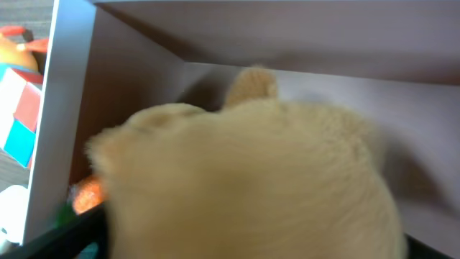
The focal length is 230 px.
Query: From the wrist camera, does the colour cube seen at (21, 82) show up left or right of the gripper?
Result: left
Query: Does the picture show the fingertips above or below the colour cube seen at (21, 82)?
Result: below
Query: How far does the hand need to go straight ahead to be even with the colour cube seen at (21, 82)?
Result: ~7.4 centimetres
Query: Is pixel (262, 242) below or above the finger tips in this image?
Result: below
